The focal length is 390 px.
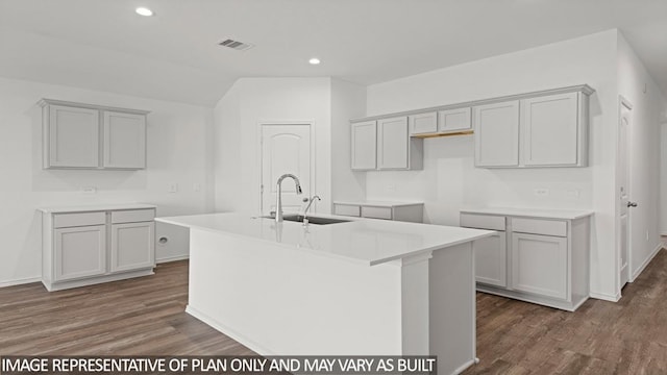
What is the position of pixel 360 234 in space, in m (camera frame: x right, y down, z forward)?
(0.16, 0.28, 2.32)

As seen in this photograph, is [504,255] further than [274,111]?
No

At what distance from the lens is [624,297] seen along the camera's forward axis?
3.88 metres

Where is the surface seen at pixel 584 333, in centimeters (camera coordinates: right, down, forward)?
(192, 112, 300)

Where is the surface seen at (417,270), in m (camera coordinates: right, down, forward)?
(0.42, 0.41, 1.94)

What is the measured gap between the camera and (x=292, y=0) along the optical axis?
3.18 m

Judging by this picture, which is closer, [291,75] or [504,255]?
[504,255]

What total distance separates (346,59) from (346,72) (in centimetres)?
50

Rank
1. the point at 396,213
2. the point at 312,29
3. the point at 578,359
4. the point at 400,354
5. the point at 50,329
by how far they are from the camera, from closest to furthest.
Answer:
the point at 400,354, the point at 578,359, the point at 50,329, the point at 312,29, the point at 396,213

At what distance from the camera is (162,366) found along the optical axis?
8.26 feet

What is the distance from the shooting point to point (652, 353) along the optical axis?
267 cm

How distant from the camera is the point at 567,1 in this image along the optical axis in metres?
3.20

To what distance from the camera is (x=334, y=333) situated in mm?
2207

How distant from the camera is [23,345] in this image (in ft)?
9.25

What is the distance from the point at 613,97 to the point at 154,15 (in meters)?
4.36

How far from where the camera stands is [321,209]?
5.48m

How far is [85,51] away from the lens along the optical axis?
170 inches

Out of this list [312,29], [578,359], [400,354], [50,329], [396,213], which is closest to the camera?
[400,354]

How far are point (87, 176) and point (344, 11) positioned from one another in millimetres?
3763

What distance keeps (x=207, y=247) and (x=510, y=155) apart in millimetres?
3150

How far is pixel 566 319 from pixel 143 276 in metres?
4.56

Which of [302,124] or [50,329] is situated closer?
[50,329]

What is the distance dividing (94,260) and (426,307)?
399 centimetres
